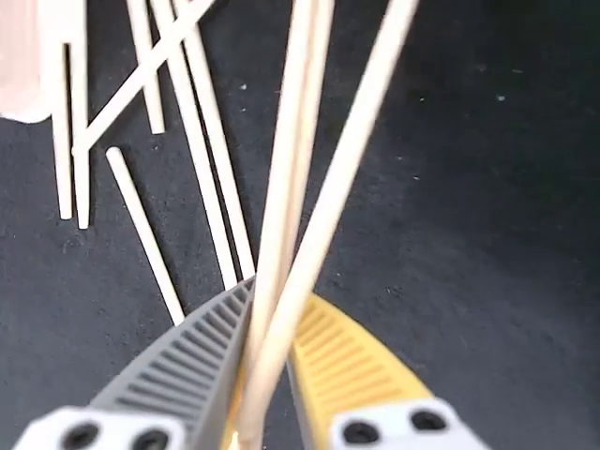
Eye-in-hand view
Prompt: Could you estimate how far pixel column 428, row 302 is from the camera? Roughly is fine. Spell it out.
Response: Seventeen centimetres

Prompt: At what distance from the camera does pixel column 46, row 22 appear? Roughly is fine. Spell it out.
Response: Nineteen centimetres

Prompt: I want to know how far pixel column 417, row 423 is from the camera. Roughly is fine. Spell it out.
Response: Eight centimetres

Prompt: which one closer to camera, pixel column 448, row 125 or pixel column 367, row 271?
Response: Pixel column 448, row 125

Prompt: what is distance between pixel column 46, row 22 and pixel column 367, row 271
Roughly is fine. Spell it out.
Response: Eighteen centimetres

Prompt: How far is pixel column 332, row 127 from me, looking through this camera? Roughly is fine. Spell it out.
Response: Sixteen centimetres

